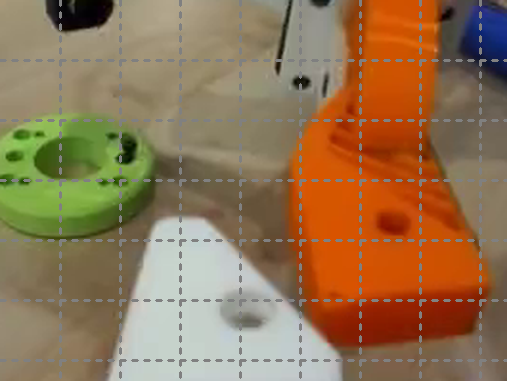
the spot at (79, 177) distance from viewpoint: 40.9cm.
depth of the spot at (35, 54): 50.9cm.
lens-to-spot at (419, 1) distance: 18.2cm.
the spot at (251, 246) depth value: 38.4cm.
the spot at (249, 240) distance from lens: 38.7cm.
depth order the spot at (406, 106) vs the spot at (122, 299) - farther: The spot at (122, 299).
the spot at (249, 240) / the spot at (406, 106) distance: 22.0cm.
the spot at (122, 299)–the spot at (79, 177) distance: 8.9cm.
